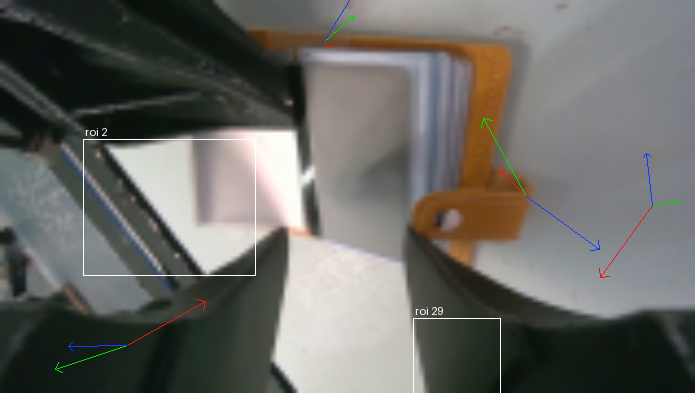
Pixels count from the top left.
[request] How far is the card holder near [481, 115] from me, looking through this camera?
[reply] About 4.7 in from the camera.
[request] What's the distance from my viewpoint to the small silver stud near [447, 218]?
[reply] Its depth is about 4.8 in.
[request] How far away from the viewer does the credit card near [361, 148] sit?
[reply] Approximately 5.6 in.
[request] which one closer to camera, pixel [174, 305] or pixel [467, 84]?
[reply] pixel [174, 305]
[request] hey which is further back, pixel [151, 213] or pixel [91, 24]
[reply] Pixel [151, 213], it's more distant.
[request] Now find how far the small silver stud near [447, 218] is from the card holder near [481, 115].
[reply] ~1.5 in
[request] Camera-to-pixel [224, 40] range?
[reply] Approximately 5.0 in.
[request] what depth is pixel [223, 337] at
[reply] Approximately 2.8 in.
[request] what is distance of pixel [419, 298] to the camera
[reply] About 4.7 in from the camera.
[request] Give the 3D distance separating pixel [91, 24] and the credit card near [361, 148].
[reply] roughly 3.7 in
